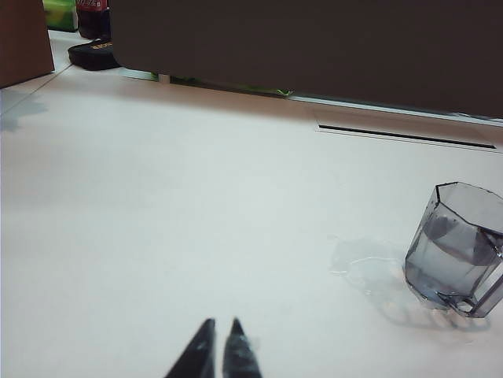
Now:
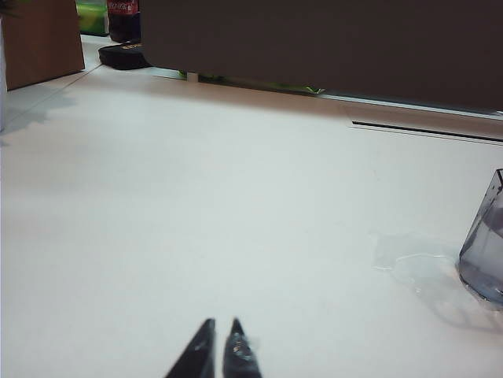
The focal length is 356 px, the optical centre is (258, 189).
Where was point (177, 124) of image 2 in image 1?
[149, 130]
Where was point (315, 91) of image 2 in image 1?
[285, 93]
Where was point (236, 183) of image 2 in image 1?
[206, 192]
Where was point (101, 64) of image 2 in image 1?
[71, 64]
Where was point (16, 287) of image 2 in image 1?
[0, 303]
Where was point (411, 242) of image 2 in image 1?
[365, 246]
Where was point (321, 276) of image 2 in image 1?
[283, 282]
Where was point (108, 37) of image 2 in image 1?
[77, 33]
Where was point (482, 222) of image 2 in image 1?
[422, 232]
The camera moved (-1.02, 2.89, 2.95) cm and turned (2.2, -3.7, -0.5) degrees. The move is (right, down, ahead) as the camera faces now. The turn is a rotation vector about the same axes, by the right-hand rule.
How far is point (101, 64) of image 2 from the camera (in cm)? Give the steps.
Same point in image 1: (71, 64)
Lens distortion: small
With the camera's turn undone = (71, 64) rotated by (-2.2, 3.7, 0.5) degrees = (102, 81)
Shift in y = 81 - 64 = 17 px
Pixels from centre = 81 - 189 = -108 px
Depth = (focal length * move down - pixels from centre * move ahead) / shift = (356 * 2.89 - (-108) * 2.95) / 17 = (1028.84 - (-318.6)) / 17 = 1347.44 / 17 = 79.3 cm
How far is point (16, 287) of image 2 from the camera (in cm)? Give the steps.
Same point in image 1: (0, 303)
Lens distortion: small
With the camera's turn undone = (0, 303) rotated by (-2.2, 3.7, 0.5) degrees = (30, 311)
Shift in y = 311 - 287 = 24 px
Pixels from centre = 311 - 189 = 122 px
Depth = (focal length * move down - pixels from centre * move ahead) / shift = (356 * 2.89 - 122 * 2.95) / 24 = (1028.84 - 359.9) / 24 = 668.94 / 24 = 27.9 cm
